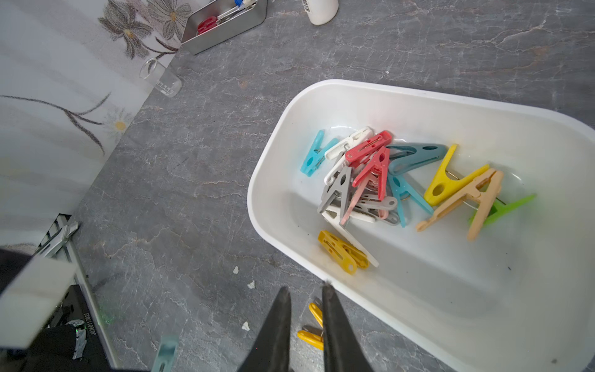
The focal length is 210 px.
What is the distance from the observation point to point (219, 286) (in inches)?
10.78

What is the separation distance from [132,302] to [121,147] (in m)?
0.342

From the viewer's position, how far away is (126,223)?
0.397 m

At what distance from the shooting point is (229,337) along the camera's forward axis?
0.247 m

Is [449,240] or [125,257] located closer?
[449,240]

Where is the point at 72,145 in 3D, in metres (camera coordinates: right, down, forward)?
(-0.528, -0.073, 0.481)

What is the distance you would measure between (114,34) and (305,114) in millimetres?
535

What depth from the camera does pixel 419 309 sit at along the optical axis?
174 millimetres

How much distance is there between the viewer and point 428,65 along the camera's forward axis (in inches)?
9.90

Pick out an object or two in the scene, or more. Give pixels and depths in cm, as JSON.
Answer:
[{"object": "storage box", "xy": [257, 193], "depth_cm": 21.4}]

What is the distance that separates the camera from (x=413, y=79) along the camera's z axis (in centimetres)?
25.3

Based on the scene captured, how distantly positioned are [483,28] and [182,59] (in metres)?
0.575

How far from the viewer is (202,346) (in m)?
0.258

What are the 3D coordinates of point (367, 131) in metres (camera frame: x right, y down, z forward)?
(0.075, -0.051, 0.239)

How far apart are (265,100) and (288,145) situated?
14.6cm

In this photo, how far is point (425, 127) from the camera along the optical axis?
200 mm

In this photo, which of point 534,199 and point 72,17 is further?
point 72,17

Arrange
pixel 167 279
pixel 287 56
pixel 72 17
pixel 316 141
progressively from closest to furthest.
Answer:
pixel 316 141 < pixel 167 279 < pixel 287 56 < pixel 72 17
